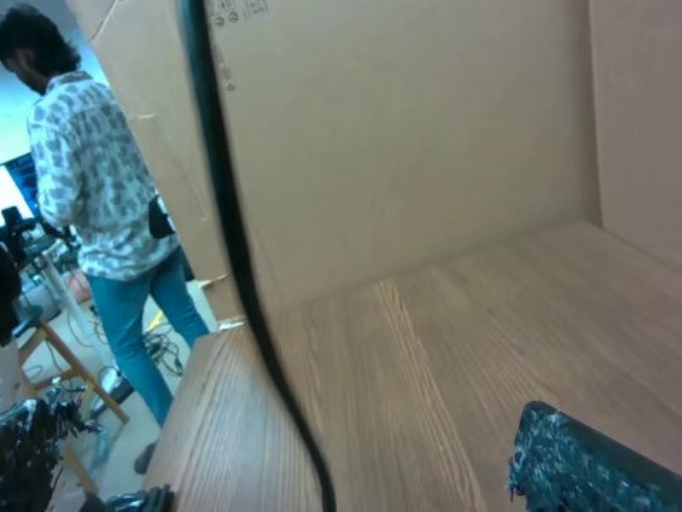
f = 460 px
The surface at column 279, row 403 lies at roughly 69 cm from the camera.
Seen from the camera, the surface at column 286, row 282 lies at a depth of 94 cm.
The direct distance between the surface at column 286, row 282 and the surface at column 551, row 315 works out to 48 cm.
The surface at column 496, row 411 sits 56 cm from the camera.
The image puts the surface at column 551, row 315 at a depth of 69 cm.
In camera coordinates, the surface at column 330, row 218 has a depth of 90 cm.
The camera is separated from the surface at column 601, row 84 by 75 cm.
